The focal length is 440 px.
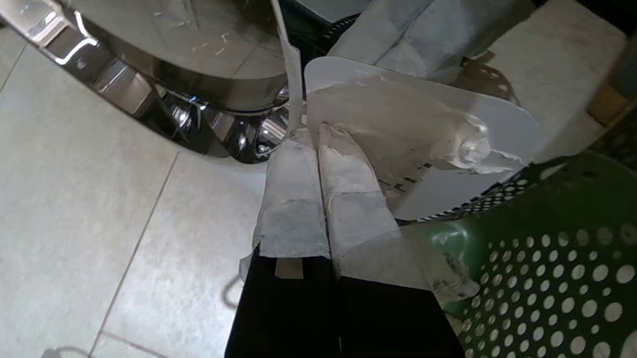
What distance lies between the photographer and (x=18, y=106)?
0.732 m

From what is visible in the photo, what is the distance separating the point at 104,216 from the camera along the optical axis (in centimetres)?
70.8

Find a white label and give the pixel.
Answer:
(455, 184)

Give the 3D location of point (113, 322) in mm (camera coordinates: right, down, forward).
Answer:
(-321, 224, 676)

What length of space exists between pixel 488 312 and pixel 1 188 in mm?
787

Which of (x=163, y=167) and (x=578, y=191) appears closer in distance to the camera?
(x=578, y=191)

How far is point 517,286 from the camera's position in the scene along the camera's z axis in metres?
0.607

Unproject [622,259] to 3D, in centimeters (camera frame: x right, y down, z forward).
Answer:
(30.7, 8.1, 48.0)

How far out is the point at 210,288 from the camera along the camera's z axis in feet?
2.293

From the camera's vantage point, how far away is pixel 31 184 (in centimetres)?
70.7

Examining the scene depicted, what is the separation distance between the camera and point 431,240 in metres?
0.680

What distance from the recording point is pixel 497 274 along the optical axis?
2.159 feet

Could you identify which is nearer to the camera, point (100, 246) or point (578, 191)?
point (578, 191)

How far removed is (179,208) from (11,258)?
0.282 m

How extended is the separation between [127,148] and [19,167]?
7.37 inches

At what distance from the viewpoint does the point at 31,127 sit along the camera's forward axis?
72.7 cm

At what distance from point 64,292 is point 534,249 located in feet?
2.282
